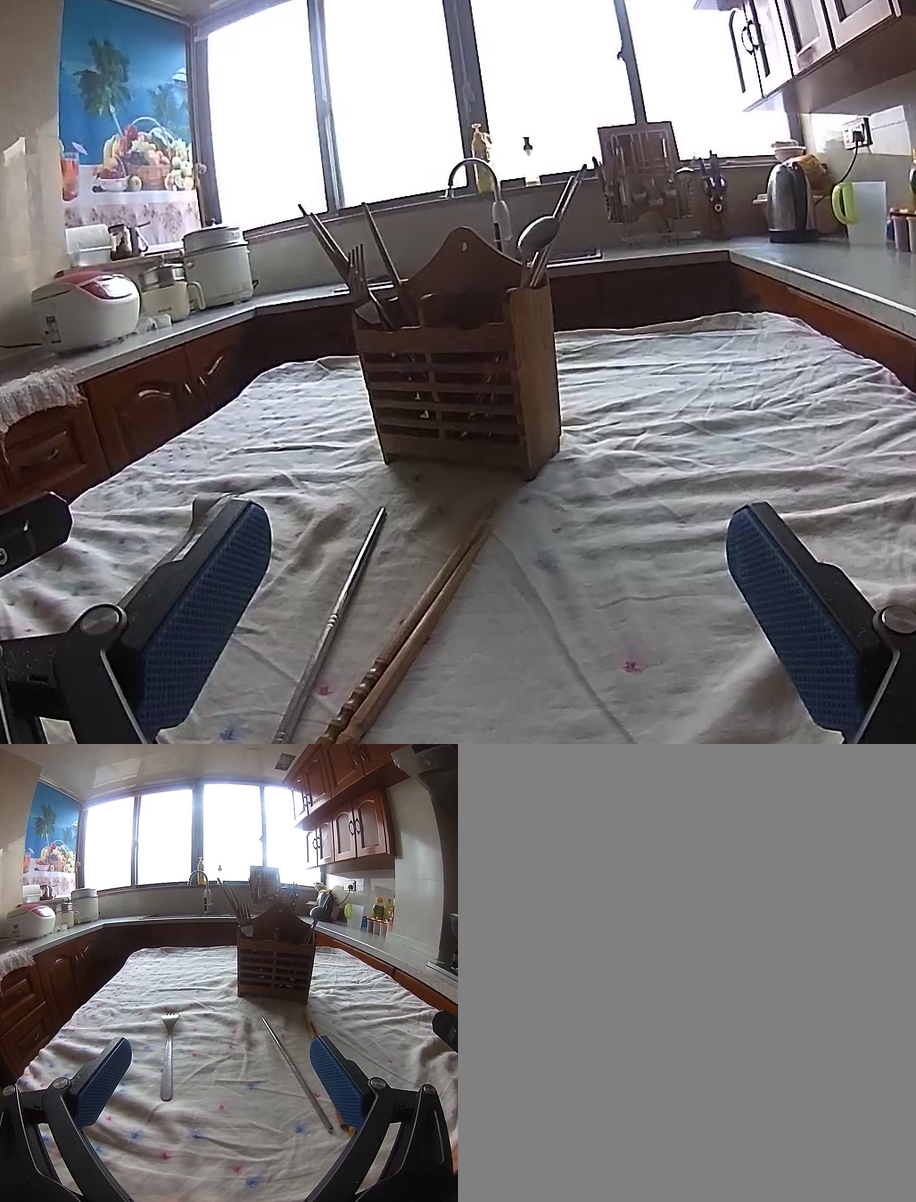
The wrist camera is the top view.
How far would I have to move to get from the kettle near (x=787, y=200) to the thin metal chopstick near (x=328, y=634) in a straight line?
around 5.0 feet
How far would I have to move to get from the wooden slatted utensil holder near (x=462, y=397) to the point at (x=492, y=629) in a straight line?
around 0.6 feet
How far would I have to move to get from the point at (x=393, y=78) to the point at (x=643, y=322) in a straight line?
around 5.1 feet
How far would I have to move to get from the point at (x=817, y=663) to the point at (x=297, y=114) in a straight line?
around 8.6 feet
